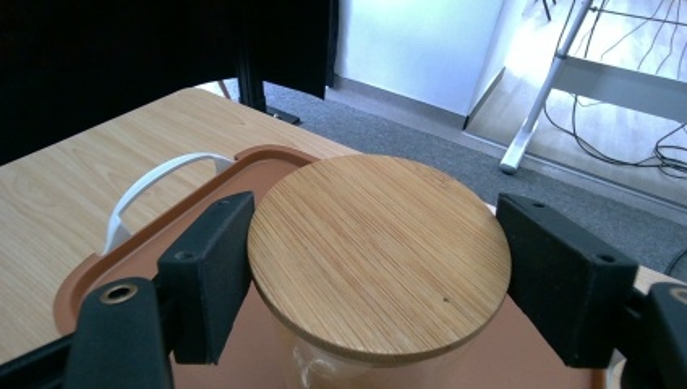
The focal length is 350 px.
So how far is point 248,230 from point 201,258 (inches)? 0.9in
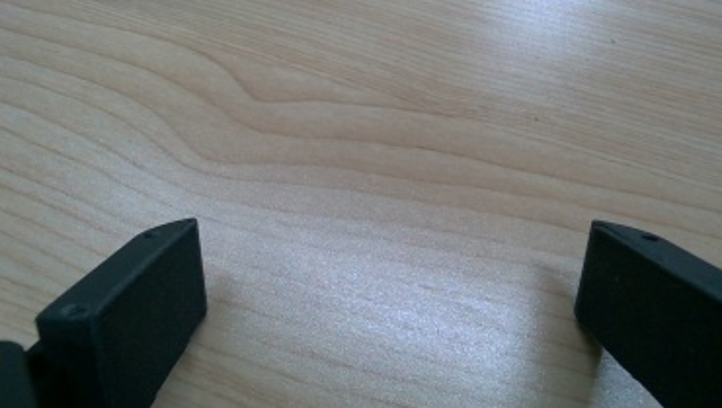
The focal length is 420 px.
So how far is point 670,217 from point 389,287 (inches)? 3.0in
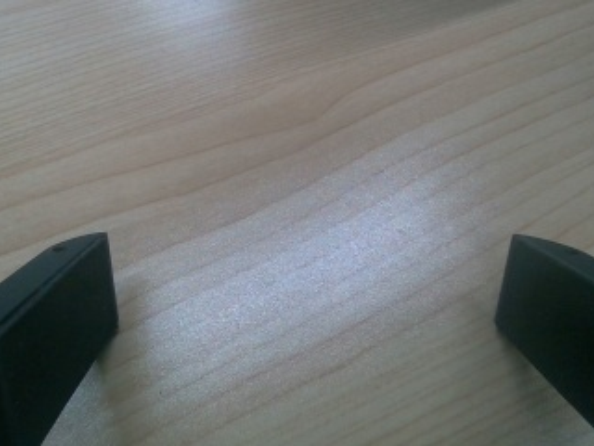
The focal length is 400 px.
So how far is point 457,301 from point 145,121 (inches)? 4.1in
